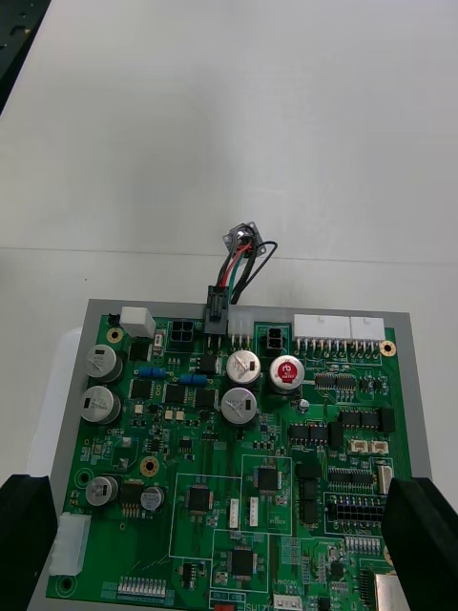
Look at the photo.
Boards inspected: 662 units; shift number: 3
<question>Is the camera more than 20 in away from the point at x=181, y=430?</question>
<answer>no</answer>
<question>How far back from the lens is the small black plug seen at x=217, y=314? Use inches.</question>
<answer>I'd estimate 8.2 in.</answer>
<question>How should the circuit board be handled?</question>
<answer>By its edges, with static protection.</answer>
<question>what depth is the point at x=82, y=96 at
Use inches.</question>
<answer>Approximately 20.6 in.</answer>
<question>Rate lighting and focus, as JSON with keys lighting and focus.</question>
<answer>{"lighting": "somewhat dim but even", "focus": "slightly soft"}</answer>
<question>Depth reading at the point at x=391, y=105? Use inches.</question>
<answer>Roughly 19.5 in.</answer>
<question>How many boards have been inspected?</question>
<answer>662 units</answer>
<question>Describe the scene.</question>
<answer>A green circuit board crowded with components lies on a pale, plain surface. A short bundle of coloured wires is plugged into its top edge and runs to a small metal part. Dark gripper fingers show at the lower left and right edges.</answer>
